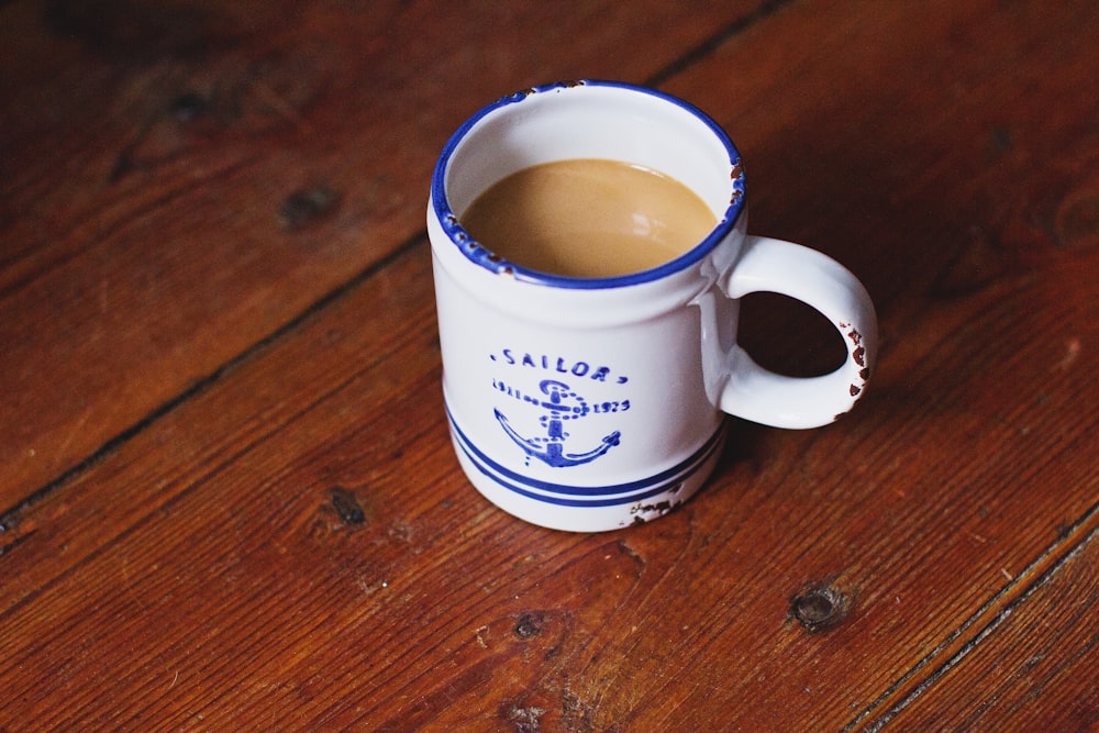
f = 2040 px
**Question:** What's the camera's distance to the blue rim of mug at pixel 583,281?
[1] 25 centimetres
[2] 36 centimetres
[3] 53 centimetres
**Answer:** 3

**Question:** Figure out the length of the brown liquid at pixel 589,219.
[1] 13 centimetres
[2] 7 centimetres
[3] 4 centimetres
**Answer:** 2

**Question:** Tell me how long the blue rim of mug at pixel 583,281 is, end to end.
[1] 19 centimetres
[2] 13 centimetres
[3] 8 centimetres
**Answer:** 3

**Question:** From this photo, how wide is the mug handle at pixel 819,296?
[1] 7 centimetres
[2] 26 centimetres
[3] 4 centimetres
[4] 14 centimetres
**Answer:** 3

